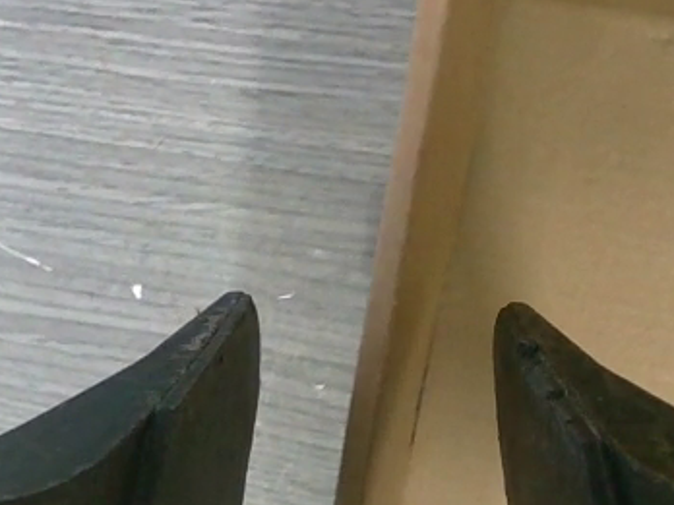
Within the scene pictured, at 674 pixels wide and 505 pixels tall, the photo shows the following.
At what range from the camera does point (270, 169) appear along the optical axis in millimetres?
188

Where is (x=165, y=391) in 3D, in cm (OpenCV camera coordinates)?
(-2.0, 1.6, 10.2)

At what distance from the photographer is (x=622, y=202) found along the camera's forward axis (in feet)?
0.555

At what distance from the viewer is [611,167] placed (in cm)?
16.9

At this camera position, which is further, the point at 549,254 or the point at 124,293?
the point at 124,293

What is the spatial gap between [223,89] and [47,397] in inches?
3.50

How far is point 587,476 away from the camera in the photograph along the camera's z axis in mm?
78

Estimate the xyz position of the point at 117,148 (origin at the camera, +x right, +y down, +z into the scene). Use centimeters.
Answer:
(-5.1, -2.5, 19.7)

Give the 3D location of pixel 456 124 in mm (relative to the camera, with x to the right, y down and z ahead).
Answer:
(22, -24, 153)

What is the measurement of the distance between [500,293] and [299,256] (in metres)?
0.045

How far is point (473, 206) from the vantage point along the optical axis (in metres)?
0.178

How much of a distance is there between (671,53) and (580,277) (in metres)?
0.049

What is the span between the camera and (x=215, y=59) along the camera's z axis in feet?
0.616

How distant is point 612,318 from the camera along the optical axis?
173mm

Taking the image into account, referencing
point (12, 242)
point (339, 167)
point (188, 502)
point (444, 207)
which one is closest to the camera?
point (188, 502)

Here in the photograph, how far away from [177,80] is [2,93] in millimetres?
45

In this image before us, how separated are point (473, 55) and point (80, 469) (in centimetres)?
10.8

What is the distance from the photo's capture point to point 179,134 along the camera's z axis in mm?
193

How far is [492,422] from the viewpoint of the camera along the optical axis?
183mm

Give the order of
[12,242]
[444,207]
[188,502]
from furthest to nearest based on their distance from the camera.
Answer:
[12,242] > [444,207] > [188,502]

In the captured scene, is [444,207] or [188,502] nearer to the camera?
[188,502]

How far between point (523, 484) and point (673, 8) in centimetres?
9.7
